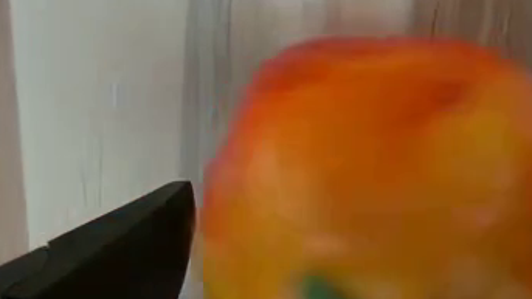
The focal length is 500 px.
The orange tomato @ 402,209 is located 0.037 meters from the end effector's fingertips.
